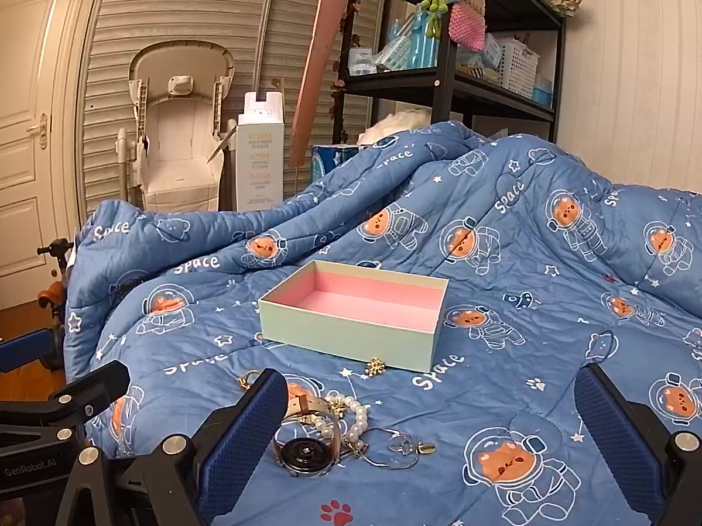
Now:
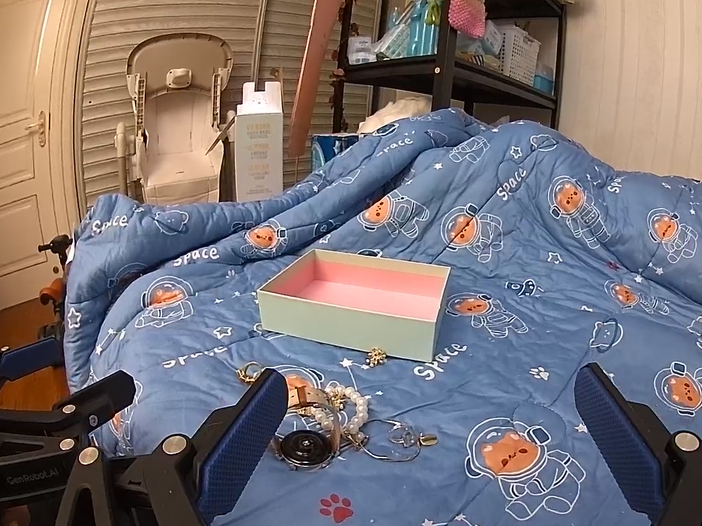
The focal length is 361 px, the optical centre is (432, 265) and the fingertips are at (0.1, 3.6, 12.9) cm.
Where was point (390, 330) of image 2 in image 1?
[388, 340]
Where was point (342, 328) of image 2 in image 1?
[341, 338]
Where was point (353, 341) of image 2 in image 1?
[353, 351]
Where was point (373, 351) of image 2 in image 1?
[372, 362]
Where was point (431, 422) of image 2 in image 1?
[429, 430]
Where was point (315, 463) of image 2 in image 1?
[316, 469]
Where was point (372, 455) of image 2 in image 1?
[371, 463]
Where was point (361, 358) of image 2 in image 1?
[360, 368]
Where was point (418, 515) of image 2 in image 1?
[417, 521]
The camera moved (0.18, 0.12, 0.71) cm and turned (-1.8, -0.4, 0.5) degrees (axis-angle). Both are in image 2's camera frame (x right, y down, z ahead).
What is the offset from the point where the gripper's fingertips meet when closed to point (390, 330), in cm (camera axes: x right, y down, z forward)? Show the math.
In image 1: (388, 340)
Lens distortion: small
Corrected for the turn = (388, 340) rotated by (1.8, 0.4, -0.5) degrees = (391, 329)
Disparity in x = 391 - 390 = 1 px, too small to triangulate
Estimated depth ~ 34.8 cm
Right of the camera = (x - centre x) * depth / focal length = (390 - 432) * 34.8 / 361 = -4.0 cm
Down from the camera = (y - centre y) * depth / focal length = (330 - 265) * 34.8 / 361 = 6.3 cm
Offset = (right, down, depth) - fingertips = (-4.0, 6.3, 34.8) - (0.1, 3.6, 12.9) = (-4.1, 2.7, 21.9) cm
Would the fingertips close on that exact spot? no
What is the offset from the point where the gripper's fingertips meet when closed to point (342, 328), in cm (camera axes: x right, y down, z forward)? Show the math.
In image 1: (341, 338)
Lens distortion: small
Corrected for the turn = (341, 338) rotated by (1.8, 0.4, -0.5) degrees = (345, 327)
Disparity in x = 345 - 342 = 3 px, too small to triangulate
Estimated depth ~ 35.6 cm
Right of the camera ~ -9.2 cm
Down from the camera ~ 6.4 cm
Offset = (right, down, depth) - fingertips = (-9.2, 6.4, 35.6) - (0.1, 3.6, 12.9) = (-9.3, 2.8, 22.7) cm
Would the fingertips close on that exact spot? no
